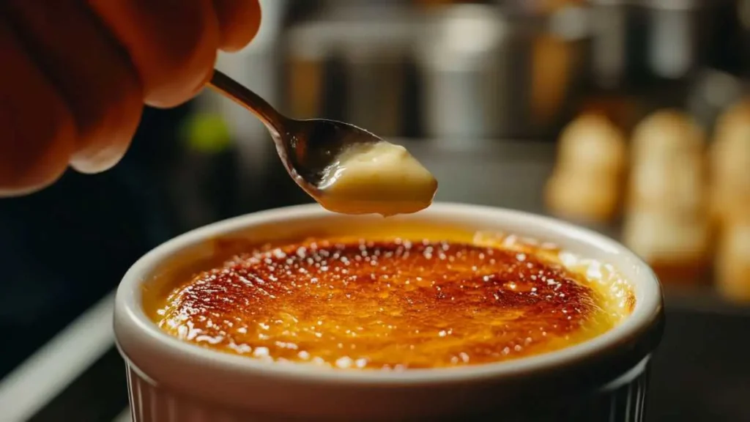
**I'm checking: the spot at (x=306, y=168) further than 10 centimetres from the camera? Return a boolean.**
true

**I'm checking: the metal spoon further than 50 centimetres from the camera? Return a boolean.**
false

**I'm checking: the white ceramic ramekin further than 40 centimetres from the camera? Return a boolean.**
false

**I'm checking: the spot at (x=301, y=338) further than 10 centimetres from the camera? Return a boolean.**
true

